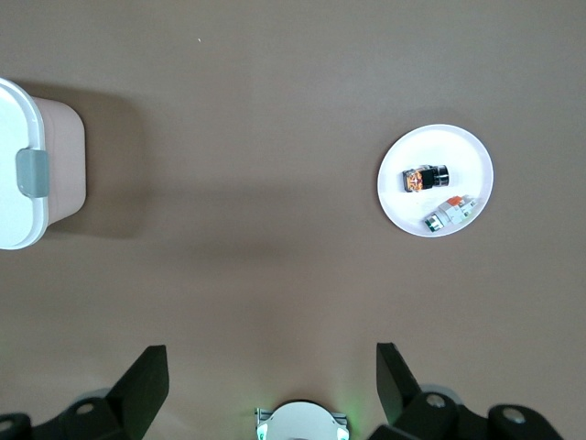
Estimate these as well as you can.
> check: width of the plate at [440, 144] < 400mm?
yes
